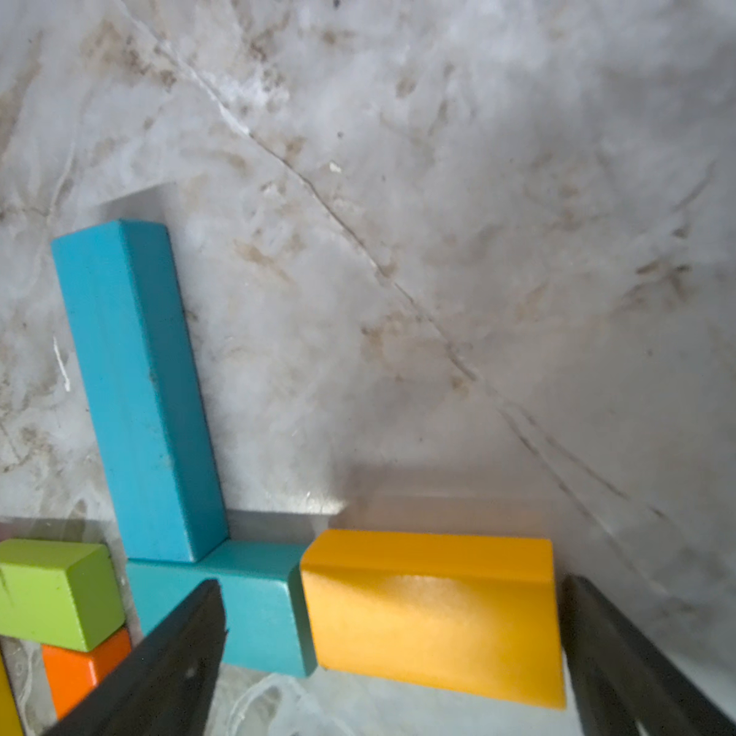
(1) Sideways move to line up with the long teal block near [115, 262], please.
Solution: left 73 mm
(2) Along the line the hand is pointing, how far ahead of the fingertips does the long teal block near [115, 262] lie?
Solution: around 43 mm
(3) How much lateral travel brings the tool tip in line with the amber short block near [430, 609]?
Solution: right 7 mm
